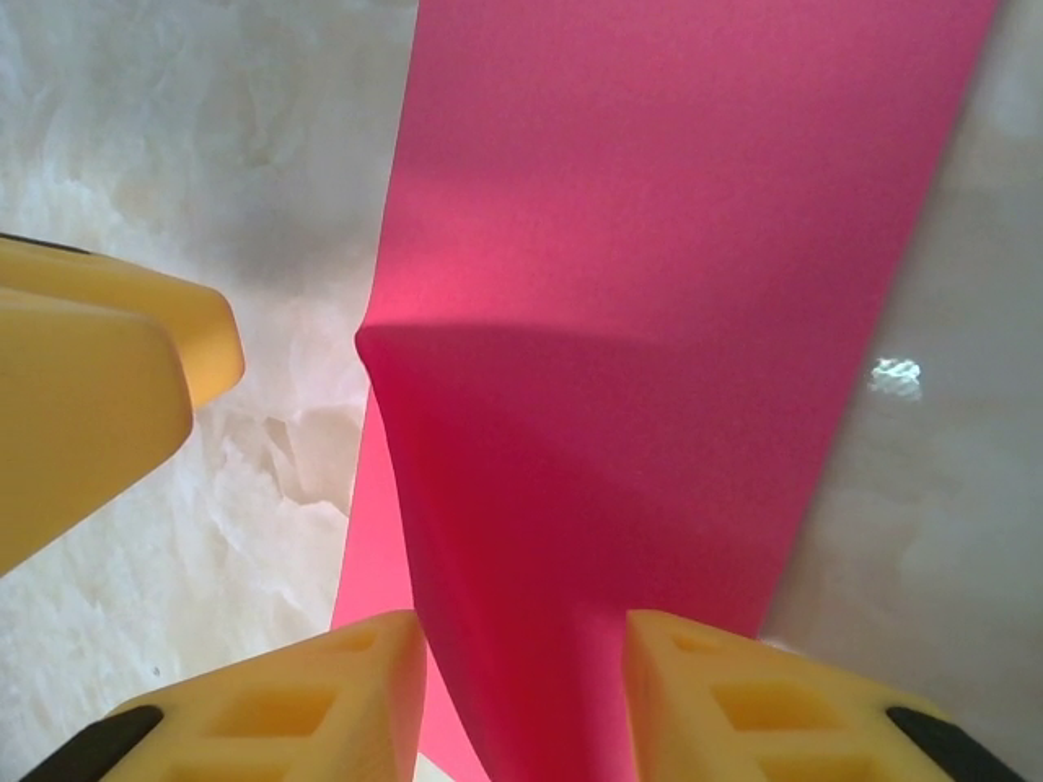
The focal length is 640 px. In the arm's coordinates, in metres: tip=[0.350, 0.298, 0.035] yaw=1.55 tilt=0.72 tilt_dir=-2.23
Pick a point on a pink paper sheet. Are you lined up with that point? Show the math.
Pink paper sheet: pixel (654, 202)
Spot straight below the gripper: (599, 594)
Gap right in the image ~ 0.011 m
Gap up in the image ~ 0.065 m
Image right, in the arm's axes = (cos(yaw), sin(yaw)) = (cos(1.55), sin(1.55)) = (0.021, 1.000)
Image up, in the arm's axes = (-sin(yaw), cos(yaw)) = (-1.000, 0.021)
Move = gap right * image right + gap up * image up = 0.011 * (0.021, 1.000) + 0.065 * (-1.000, 0.021) = (-0.065, 0.012) m
Goal = tip + move = (0.350, 0.298) + (-0.065, 0.012) = (0.285, 0.310) m
Distance to move = sqrt((-0.065)**2 + 0.012**2) = 0.066 m
Lined up (within 0.02 m)? 0.066 >= 0.02, so no
